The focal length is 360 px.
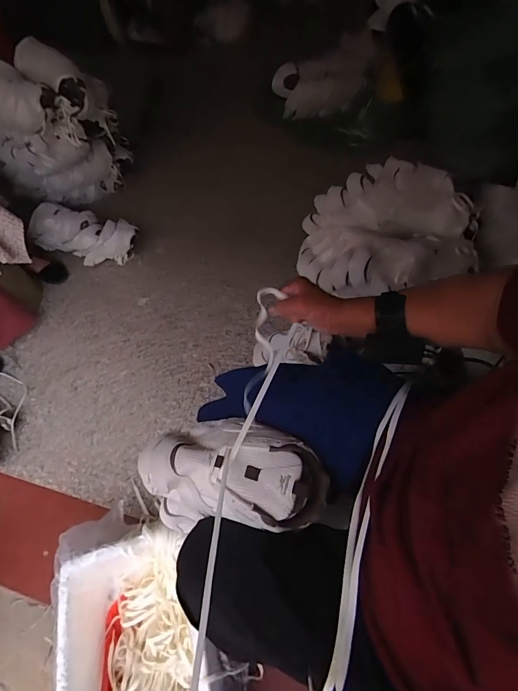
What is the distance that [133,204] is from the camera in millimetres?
1648

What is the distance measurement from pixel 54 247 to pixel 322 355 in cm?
115.3

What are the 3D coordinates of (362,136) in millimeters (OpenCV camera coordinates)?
(403, -815, 1421)

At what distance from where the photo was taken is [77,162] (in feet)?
4.537

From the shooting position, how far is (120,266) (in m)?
1.335

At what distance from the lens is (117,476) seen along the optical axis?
0.932 m

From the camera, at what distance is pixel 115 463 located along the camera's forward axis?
0.952 m

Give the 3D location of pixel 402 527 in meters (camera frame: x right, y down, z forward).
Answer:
(0.138, 0.175, 0.351)

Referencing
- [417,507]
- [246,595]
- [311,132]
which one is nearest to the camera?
[417,507]

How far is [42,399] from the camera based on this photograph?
1083 mm

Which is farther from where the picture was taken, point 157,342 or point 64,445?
point 157,342

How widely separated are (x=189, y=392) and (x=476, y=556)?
2.799 feet

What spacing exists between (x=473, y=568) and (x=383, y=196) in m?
0.843

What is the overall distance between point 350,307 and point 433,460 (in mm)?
219

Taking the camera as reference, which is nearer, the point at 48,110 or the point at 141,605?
the point at 141,605

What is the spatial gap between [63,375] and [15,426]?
18.6 centimetres

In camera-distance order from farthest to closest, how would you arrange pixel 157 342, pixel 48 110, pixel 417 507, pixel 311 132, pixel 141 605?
1. pixel 311 132
2. pixel 48 110
3. pixel 157 342
4. pixel 141 605
5. pixel 417 507

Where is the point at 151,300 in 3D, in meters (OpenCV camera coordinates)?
(-0.364, -0.154, 1.237)

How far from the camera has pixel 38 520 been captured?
2.940 ft

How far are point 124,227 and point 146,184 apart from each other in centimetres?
47.9

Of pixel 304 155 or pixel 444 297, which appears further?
pixel 304 155

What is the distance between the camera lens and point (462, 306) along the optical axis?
0.420 m

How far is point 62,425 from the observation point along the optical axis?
1036mm
